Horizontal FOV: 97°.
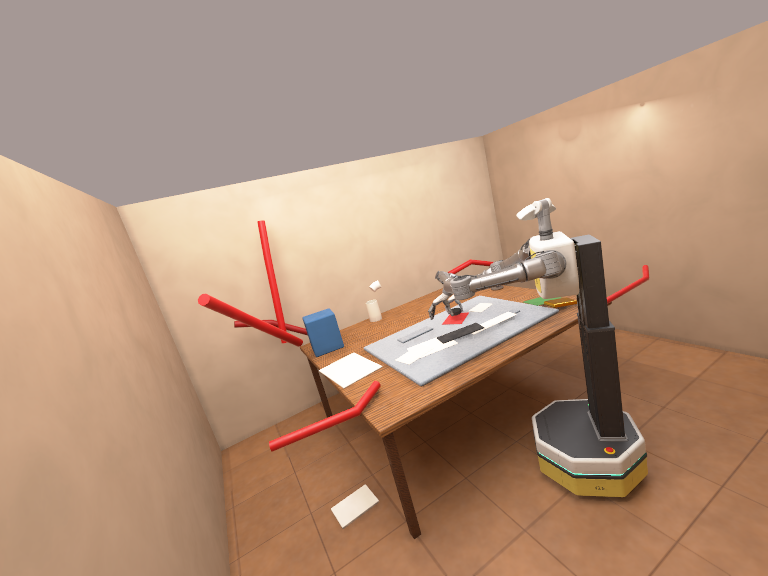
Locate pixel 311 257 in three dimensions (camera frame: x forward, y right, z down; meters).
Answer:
(3.269, -0.692, -0.291)

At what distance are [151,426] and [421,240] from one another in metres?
2.936

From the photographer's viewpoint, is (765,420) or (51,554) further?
(765,420)

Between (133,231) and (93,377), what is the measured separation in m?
1.858

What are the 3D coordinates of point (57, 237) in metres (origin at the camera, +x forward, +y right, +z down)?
(1.318, -1.256, -0.194)

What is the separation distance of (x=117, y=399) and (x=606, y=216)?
12.198ft

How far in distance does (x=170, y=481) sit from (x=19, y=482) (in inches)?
39.09

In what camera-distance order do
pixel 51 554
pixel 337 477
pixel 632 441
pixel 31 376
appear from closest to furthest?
pixel 51 554, pixel 31 376, pixel 632 441, pixel 337 477

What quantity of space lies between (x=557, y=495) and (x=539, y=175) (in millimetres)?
2951

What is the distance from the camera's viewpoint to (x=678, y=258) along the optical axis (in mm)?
2758

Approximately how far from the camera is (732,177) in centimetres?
233.5

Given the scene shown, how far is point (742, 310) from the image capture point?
251.9 centimetres

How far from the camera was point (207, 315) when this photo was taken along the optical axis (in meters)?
2.912

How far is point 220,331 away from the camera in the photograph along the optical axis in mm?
2971

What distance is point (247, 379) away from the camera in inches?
122.70

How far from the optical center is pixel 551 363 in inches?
122.38

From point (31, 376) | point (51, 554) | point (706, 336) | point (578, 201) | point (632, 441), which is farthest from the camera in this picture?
point (578, 201)

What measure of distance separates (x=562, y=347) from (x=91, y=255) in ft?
11.890

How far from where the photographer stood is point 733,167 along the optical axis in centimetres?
231.5

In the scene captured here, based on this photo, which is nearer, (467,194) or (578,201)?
(578,201)

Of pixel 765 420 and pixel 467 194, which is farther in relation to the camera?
pixel 467 194

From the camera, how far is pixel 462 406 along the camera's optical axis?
111.52 inches

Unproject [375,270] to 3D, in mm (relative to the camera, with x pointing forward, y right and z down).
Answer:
(3594, -89, -184)
